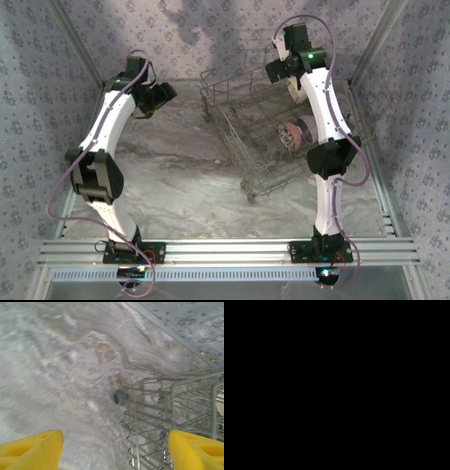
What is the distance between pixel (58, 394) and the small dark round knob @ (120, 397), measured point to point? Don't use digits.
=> One hundred twenty-three millimetres
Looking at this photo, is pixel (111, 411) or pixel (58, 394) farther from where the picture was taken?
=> Pixel (111, 411)
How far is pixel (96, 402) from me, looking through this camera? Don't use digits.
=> Two hundred ninety-nine millimetres
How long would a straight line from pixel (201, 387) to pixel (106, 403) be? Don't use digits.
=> Three hundred eighty-five millimetres
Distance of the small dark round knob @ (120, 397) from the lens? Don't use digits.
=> Two hundred eighty-nine millimetres
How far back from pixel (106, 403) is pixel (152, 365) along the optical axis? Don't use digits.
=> Sixty-three millimetres
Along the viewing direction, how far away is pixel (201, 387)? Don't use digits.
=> Four hundred ninety-six millimetres
